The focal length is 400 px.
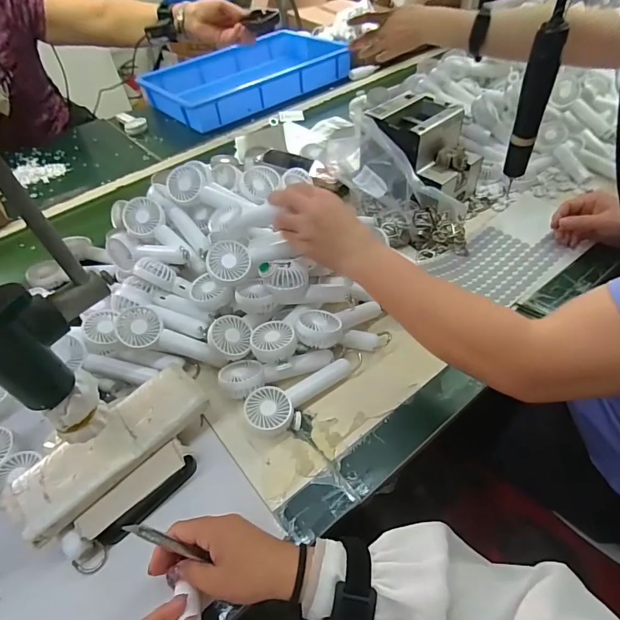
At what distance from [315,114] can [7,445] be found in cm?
102.1

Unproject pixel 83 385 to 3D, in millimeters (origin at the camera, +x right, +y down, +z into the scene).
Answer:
(-204, 69, 363)

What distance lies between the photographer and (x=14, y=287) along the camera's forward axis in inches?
11.80

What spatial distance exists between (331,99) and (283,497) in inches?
43.92

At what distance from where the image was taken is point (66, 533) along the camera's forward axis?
39.9 centimetres

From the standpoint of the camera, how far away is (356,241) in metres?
0.46

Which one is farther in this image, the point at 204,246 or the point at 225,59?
the point at 225,59

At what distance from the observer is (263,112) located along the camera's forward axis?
45.19 inches

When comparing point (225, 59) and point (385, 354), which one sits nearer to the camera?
point (385, 354)

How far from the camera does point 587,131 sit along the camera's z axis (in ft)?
2.70

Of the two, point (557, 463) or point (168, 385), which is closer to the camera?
point (168, 385)

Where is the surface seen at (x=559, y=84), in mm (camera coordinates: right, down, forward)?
(507, -454, 838)

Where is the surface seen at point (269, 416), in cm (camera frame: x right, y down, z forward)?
(-4.7, 12.6, 46.4)

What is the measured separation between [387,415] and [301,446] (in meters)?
0.11

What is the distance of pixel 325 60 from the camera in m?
1.19

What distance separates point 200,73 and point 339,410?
49.93 inches

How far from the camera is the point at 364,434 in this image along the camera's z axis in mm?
471

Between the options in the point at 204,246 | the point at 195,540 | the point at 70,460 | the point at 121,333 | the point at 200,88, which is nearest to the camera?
the point at 195,540

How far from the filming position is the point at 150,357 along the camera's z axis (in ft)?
1.83

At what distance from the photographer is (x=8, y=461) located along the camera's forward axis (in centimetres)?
45.6

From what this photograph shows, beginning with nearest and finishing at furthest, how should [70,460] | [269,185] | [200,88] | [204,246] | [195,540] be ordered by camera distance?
1. [195,540]
2. [70,460]
3. [204,246]
4. [269,185]
5. [200,88]

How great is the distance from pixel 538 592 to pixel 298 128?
1048mm

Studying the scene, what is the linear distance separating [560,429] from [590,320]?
30.9cm
